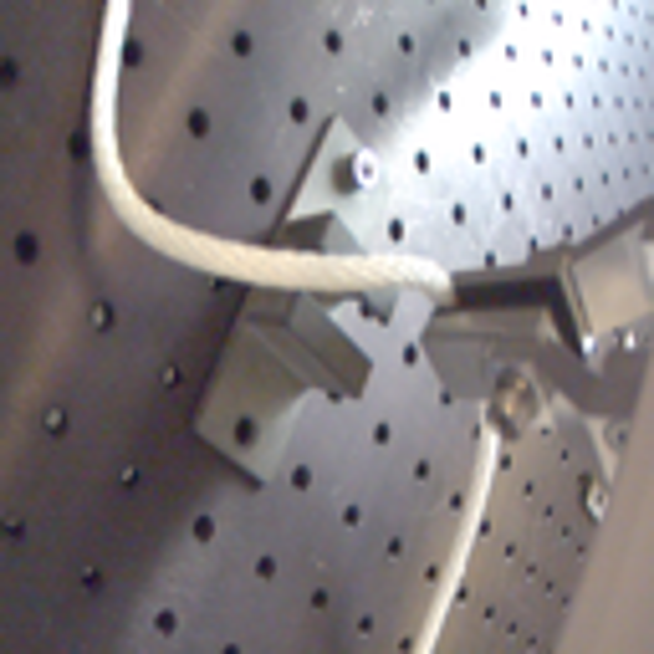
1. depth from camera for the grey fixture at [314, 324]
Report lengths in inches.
Around 5.3 in.
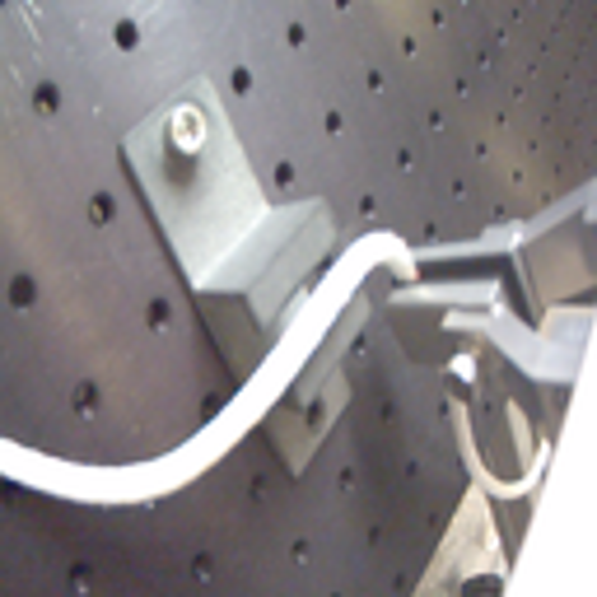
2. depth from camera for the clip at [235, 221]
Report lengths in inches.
Around 5.0 in.
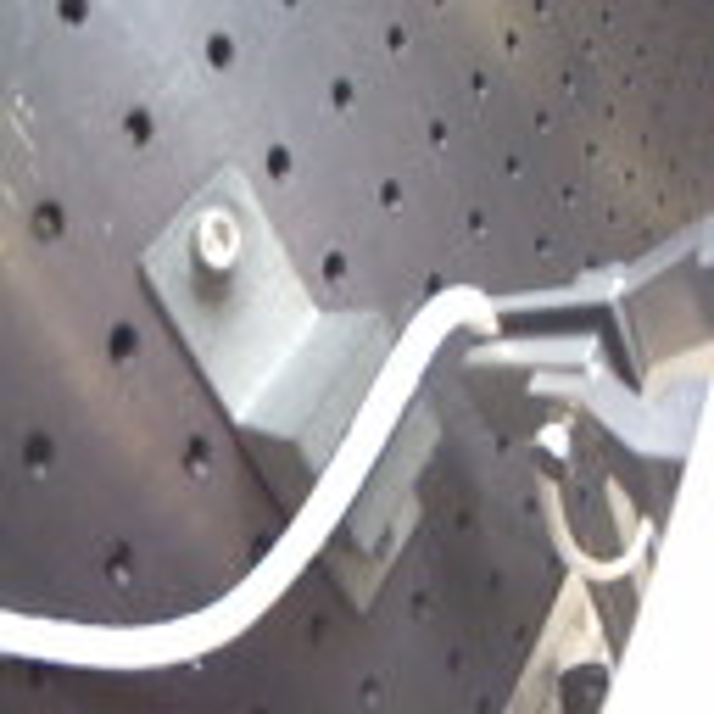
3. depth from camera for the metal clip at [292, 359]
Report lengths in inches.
Around 5.1 in.
